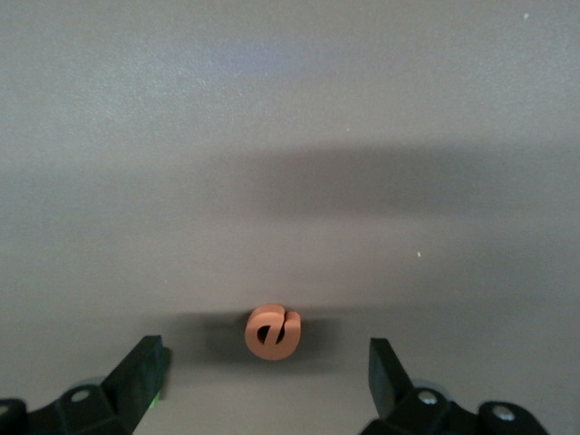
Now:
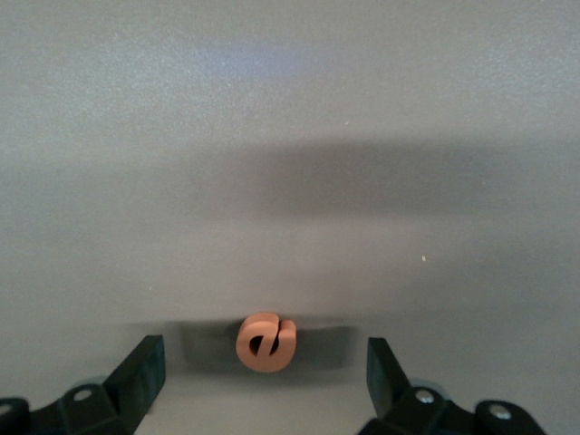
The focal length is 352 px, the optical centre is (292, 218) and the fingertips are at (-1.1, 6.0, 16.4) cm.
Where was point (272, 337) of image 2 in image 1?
[278, 327]
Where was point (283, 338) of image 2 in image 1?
[288, 328]
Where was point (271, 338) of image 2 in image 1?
[277, 328]
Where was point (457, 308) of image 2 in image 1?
[449, 301]
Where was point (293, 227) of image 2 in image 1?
[298, 225]
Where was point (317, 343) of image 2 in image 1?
[320, 332]
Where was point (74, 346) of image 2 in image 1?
[93, 335]
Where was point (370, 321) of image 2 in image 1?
[369, 312]
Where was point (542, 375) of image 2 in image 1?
[529, 364]
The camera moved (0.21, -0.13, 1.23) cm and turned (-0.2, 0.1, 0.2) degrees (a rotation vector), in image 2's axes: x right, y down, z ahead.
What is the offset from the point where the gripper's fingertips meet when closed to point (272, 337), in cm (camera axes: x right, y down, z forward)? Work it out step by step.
Match in image 1: (278, 327)
Lens distortion: small, but the point shifts too little to triangulate reliably
Depth by eye: about 15.0 cm
Right of the camera = (x - centre x) * depth / focal length = (272 - 292) * 15.0 / 352 = -0.9 cm
Down from the camera = (y - centre y) * depth / focal length = (337 - 218) * 15.0 / 352 = 5.1 cm
From the fingertips = (right, down, depth) - fingertips = (-0.9, 5.1, 15.0) - (-1.1, 6.0, 16.4) = (0.2, -0.9, -1.4) cm
Between the fingers? maybe
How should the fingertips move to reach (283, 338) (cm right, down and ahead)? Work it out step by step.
Match in image 1: (288, 328)
Lens distortion: small, but the point shifts too little to triangulate reliably
Depth by eye: about 15.0 cm
Right of the camera = (x - centre x) * depth / focal length = (283 - 292) * 15.0 / 352 = -0.4 cm
Down from the camera = (y - centre y) * depth / focal length = (338 - 218) * 15.0 / 352 = 5.1 cm
From the fingertips = (right, down, depth) - fingertips = (-0.4, 5.1, 15.0) - (-1.1, 6.0, 16.4) = (0.7, -0.9, -1.4) cm
Between the fingers? yes
